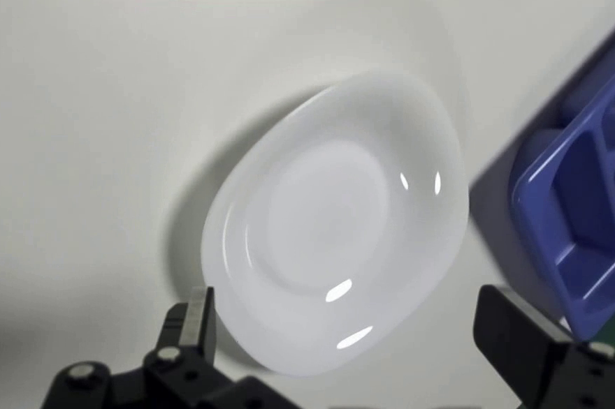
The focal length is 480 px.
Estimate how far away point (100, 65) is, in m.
0.26
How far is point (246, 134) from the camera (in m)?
0.31
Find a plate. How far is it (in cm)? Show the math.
Location: (328, 212)
Edge pixels: (227, 331), (448, 116)
Apparent size = sqrt((448 - 227)**2 + (331 - 116)**2) = 308 px
Actual size ~ 21.9 cm
Distance = focal length * actual size / apparent size = 480 * 21.9 / 308 = 34.1 cm
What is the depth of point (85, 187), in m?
0.28
